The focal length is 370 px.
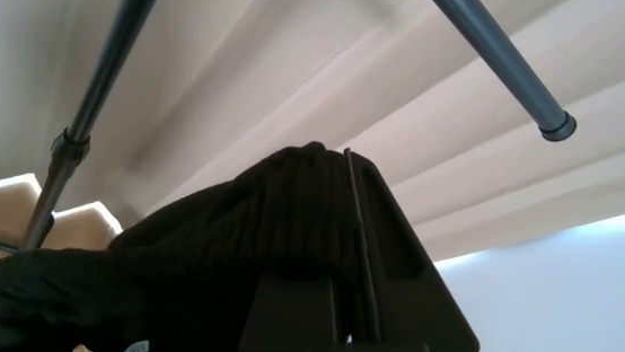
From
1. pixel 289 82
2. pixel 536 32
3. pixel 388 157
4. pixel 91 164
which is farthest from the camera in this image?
pixel 91 164

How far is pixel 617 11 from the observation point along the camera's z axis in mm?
453

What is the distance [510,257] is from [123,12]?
39.78 inches

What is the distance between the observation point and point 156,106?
72.1 cm

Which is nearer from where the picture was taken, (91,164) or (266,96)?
(266,96)

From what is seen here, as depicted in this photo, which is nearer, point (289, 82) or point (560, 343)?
point (289, 82)

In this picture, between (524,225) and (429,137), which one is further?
(524,225)

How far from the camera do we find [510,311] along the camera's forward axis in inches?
35.60

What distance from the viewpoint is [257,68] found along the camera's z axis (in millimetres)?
595

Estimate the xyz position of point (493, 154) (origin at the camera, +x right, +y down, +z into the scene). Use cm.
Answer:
(34.4, -4.1, 69.9)

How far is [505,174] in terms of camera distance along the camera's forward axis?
0.749m

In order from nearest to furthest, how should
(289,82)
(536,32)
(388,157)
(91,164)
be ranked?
(536,32) < (289,82) < (388,157) < (91,164)

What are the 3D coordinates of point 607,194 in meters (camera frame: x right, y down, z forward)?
(0.606, 0.038, 0.752)

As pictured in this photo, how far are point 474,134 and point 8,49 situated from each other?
2.641 ft

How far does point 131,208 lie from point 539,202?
3.519 ft

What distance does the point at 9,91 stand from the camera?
0.680 meters

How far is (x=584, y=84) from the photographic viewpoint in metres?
0.546

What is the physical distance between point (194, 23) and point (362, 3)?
9.87 inches

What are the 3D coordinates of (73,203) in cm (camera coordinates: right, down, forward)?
(-71.6, 8.3, 108.0)

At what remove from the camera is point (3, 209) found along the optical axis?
96.9 cm

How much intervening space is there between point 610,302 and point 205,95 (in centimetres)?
92.2

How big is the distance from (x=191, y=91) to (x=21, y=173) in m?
0.663

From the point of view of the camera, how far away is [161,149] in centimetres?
83.7
